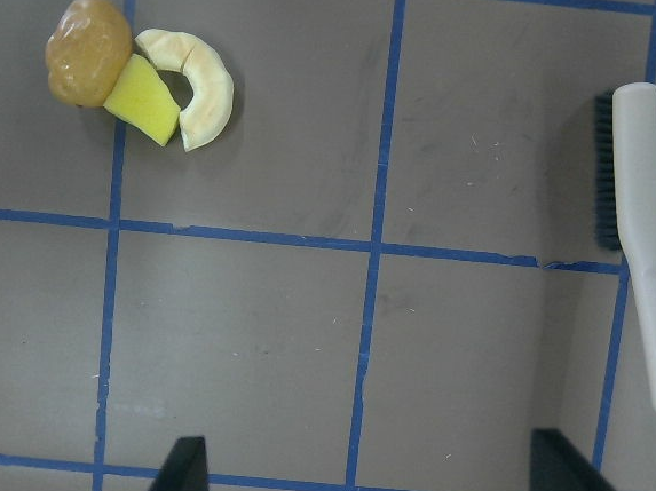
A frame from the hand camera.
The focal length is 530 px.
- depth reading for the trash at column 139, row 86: 456 mm
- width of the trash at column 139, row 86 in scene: 57 mm
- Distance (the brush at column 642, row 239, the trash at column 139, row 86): 442 mm
